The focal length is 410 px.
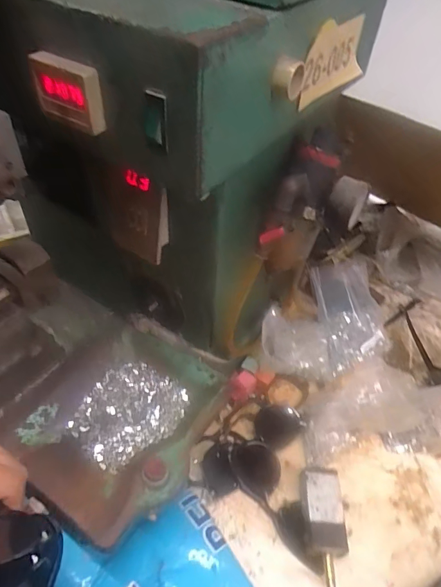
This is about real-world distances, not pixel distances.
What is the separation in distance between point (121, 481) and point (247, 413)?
0.171 meters

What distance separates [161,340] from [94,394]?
0.300ft

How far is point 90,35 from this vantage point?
22.5 centimetres

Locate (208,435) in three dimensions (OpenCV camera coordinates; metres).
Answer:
(-0.013, 0.161, 0.468)

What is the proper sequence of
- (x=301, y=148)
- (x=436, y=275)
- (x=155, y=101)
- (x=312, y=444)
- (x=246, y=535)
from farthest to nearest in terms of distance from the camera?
(x=436, y=275) > (x=312, y=444) > (x=246, y=535) > (x=301, y=148) > (x=155, y=101)

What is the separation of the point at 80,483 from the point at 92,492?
1.5 centimetres

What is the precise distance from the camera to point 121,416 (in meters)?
0.415

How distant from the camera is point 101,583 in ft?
1.194

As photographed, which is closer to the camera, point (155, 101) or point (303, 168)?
point (155, 101)

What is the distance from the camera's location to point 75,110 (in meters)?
0.246

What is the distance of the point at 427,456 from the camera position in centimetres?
46.7

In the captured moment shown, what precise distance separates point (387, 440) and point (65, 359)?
37.7cm

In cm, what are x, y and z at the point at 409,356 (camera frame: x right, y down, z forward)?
(25.9, 8.6, 56.9)

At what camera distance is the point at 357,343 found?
52.9 centimetres

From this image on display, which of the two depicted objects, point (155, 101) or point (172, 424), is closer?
point (155, 101)

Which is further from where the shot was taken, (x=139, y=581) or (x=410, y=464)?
(x=410, y=464)

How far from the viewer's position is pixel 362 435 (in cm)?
47.9

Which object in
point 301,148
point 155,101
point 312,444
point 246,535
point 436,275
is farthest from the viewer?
point 436,275

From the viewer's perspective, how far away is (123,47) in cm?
21.6

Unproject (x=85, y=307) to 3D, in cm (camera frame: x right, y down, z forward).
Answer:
(-17.4, 1.9, 53.2)

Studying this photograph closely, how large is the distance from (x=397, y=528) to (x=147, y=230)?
0.382m

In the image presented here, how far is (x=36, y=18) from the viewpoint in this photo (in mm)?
231

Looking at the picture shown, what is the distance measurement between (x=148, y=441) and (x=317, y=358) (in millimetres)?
239
